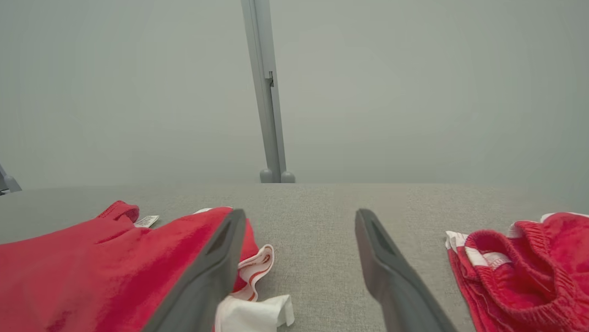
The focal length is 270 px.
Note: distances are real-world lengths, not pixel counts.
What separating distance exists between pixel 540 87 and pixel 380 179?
15.36 inches

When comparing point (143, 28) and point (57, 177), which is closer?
point (143, 28)

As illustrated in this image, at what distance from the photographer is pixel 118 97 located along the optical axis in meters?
0.77

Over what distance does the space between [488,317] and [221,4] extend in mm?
725

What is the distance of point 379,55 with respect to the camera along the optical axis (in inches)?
24.19

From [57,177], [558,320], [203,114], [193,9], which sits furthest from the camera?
[57,177]

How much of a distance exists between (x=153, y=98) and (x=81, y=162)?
1.258 ft

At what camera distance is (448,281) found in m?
0.25

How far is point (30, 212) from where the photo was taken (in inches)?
17.33

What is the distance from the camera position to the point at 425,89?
24.62 inches

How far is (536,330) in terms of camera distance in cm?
17.3

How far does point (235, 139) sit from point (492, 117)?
0.64m

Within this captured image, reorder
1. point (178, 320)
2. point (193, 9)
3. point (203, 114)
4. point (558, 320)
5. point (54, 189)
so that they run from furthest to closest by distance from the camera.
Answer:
point (203, 114), point (193, 9), point (54, 189), point (558, 320), point (178, 320)

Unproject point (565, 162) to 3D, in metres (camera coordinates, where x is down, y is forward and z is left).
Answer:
(-0.010, 0.633, -0.648)

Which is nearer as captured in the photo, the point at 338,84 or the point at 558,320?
the point at 558,320

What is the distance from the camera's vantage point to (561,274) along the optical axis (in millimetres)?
179

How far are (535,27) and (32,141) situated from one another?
1397mm

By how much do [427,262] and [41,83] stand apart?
107.2cm

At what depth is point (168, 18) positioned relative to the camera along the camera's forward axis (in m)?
0.67

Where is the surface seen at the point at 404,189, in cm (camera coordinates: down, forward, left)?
(3.7, 42.0, -17.0)

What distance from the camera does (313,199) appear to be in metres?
0.40

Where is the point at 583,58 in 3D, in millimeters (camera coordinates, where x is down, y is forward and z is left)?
(-220, 544, -587)
